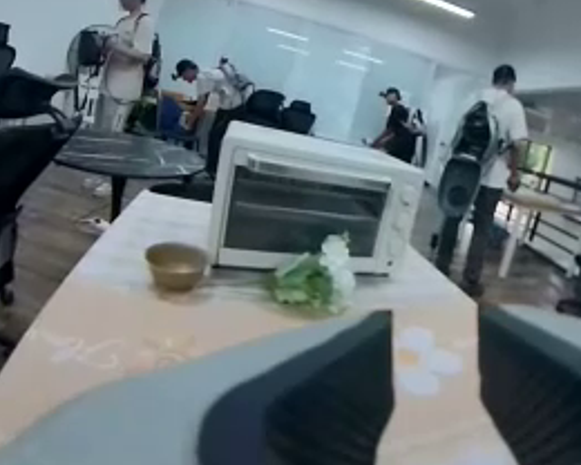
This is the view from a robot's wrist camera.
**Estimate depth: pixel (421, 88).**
The z-distance from the camera to pixel (421, 88) is 4723mm.

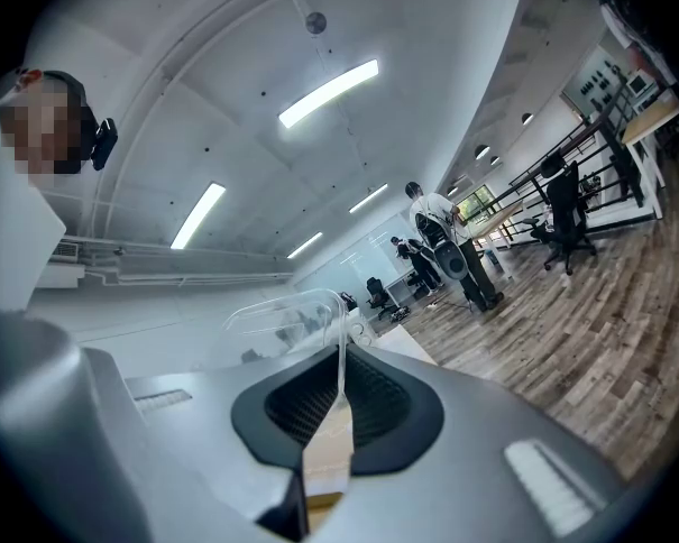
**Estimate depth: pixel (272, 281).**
The z-distance from the camera to pixel (272, 281) is 5619mm.

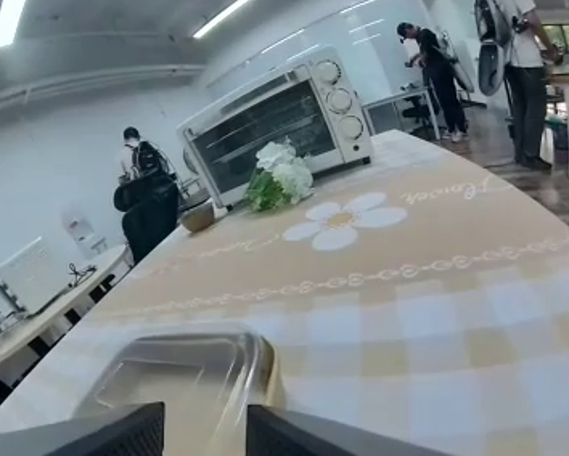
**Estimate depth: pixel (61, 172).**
The z-distance from the camera to pixel (61, 172) is 2340mm.

